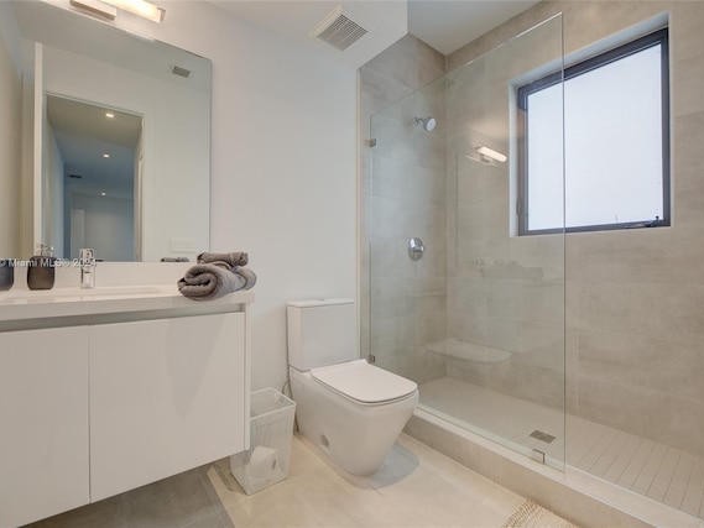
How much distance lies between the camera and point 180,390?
95 centimetres

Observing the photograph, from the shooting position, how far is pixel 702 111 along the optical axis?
1692mm

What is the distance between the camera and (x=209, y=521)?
1.21 meters

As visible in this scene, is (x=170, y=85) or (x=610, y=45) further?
(x=610, y=45)

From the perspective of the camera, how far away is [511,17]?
2.32m

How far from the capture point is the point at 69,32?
1244mm

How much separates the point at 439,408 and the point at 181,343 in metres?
1.54

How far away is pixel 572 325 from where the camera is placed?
82.3 inches

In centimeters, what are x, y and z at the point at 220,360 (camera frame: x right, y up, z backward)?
(-41, -30, -102)

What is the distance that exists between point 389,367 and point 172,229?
5.04 feet

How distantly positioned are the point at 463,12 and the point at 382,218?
1.44 meters

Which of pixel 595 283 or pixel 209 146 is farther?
pixel 595 283

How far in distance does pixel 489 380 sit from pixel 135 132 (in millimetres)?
2348

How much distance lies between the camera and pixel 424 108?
2.24 m

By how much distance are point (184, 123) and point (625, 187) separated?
7.77 feet

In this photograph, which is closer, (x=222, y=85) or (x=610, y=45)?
(x=222, y=85)

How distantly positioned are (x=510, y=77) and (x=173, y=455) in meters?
2.36

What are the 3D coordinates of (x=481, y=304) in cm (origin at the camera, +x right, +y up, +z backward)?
(82, -26, -218)

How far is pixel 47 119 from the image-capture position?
120cm

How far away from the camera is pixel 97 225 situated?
51.1 inches

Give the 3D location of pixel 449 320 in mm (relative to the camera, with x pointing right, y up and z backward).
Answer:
(673, -397, -2367)

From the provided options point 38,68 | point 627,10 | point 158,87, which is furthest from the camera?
point 627,10

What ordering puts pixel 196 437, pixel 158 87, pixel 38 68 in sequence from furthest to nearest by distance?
pixel 158 87 > pixel 38 68 > pixel 196 437
